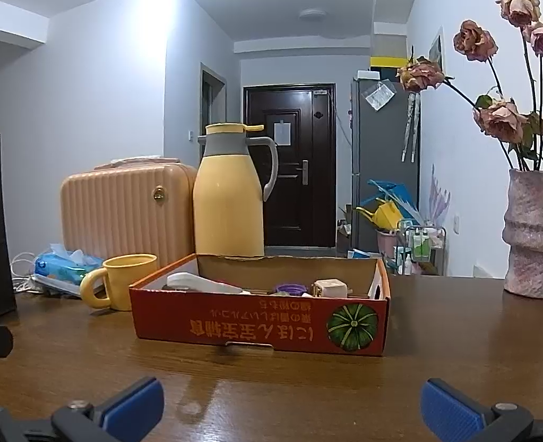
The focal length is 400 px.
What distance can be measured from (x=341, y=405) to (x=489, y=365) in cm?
19.5

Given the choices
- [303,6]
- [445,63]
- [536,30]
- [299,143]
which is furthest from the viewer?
[299,143]

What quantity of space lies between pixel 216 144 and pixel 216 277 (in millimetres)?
257

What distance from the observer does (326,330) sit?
17.18 inches

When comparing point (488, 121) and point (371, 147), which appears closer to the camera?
point (488, 121)

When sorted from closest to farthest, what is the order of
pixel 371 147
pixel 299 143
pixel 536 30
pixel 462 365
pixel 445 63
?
1. pixel 462 365
2. pixel 536 30
3. pixel 445 63
4. pixel 371 147
5. pixel 299 143

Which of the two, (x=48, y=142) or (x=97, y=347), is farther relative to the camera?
(x=48, y=142)

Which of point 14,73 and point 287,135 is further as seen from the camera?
point 287,135

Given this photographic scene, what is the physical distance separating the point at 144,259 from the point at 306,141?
4.413 meters

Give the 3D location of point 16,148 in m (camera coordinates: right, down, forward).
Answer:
(-2.494, -0.815, 3.263)

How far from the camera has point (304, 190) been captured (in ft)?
16.267

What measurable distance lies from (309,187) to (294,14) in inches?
84.10

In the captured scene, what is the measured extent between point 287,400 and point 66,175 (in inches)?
135.29

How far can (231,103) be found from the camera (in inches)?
184.60

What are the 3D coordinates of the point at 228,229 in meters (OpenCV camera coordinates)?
(-0.081, 0.016, 0.748)

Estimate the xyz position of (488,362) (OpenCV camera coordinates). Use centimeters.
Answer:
(25.4, 15.7, 39.0)

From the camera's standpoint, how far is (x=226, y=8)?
369.3cm

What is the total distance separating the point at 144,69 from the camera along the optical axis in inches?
116.45

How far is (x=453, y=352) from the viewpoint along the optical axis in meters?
0.425

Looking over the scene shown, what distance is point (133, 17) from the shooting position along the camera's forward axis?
2930mm

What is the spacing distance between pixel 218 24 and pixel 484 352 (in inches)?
177.62

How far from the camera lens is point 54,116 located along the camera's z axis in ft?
10.336

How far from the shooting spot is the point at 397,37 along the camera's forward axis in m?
3.565
